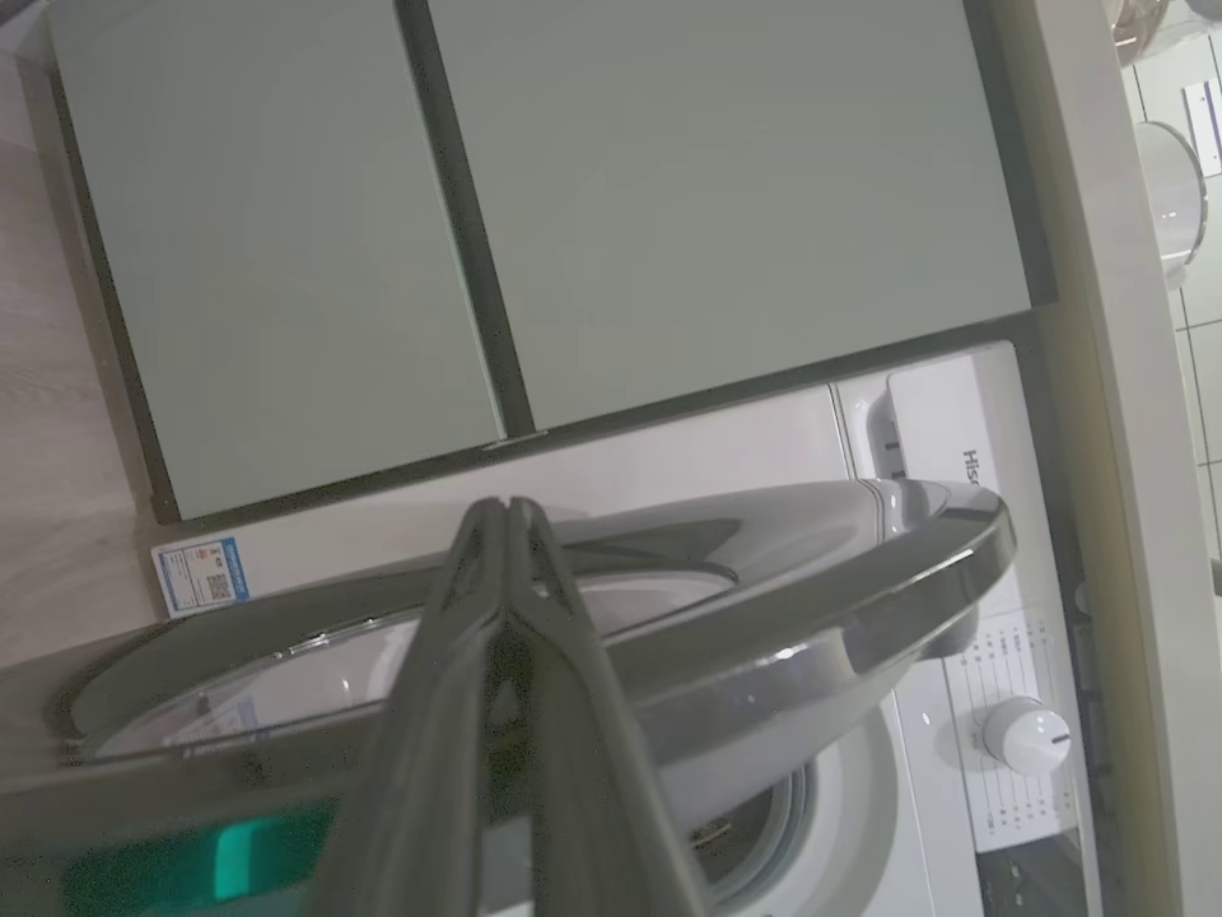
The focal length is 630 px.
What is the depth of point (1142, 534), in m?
0.400
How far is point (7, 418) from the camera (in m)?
0.621
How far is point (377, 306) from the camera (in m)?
0.556
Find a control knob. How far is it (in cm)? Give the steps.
Pixel: (1022, 735)
Edge pixels: (1007, 766), (1044, 704)
Span in the image = sqrt((1044 - 1007)**2 + (766 - 704)**2) = 72 px
Real span ~ 5.5 cm
Distance from the camera = focal length * real span / span in the image = 630 * 5.5 / 72 = 48.1 cm
